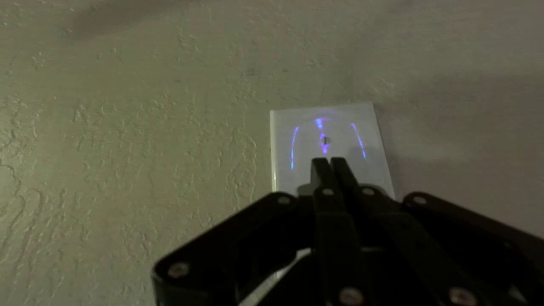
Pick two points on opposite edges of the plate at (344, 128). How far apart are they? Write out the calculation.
Physical span ≈ 8.2 cm
Edge pixels: (271, 154), (384, 150)
Span in pixels = √((384 - 271)² + (154 - 150)²) = 113 px
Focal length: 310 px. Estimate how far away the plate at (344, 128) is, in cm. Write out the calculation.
Depth = focal length × physical span / span in pixels = 310 × 8.2 / 113 = 22.5 cm
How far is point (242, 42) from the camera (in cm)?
28.9
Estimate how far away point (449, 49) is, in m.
0.258
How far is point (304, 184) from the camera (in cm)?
22.0
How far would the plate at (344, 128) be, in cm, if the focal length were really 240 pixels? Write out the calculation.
Depth = focal length × physical span / span in pixels = 240 × 8.2 / 113 = 17.4 cm
